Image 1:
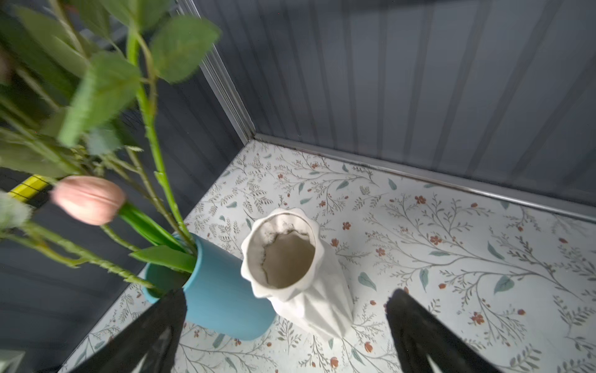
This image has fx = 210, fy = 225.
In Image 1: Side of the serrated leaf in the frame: left.
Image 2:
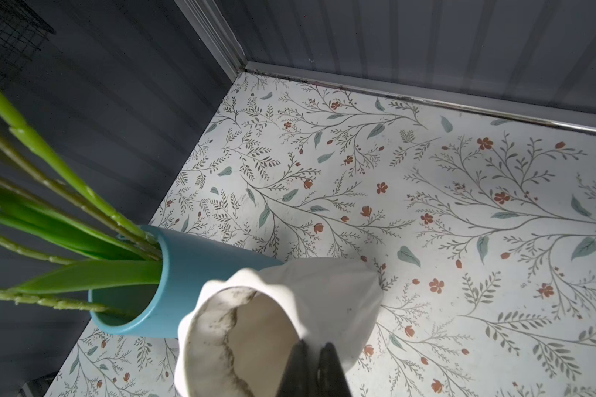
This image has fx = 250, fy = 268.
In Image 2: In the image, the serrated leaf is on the right.
